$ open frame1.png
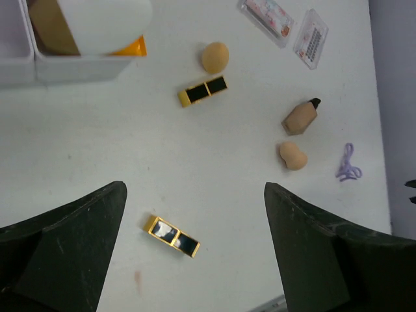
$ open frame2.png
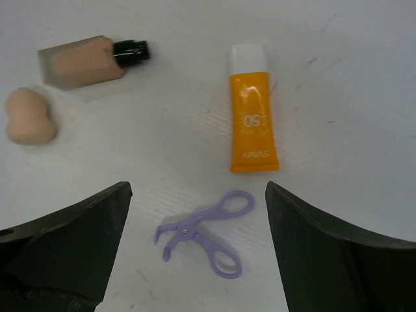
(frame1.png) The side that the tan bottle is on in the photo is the right.
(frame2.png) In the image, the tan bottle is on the left.
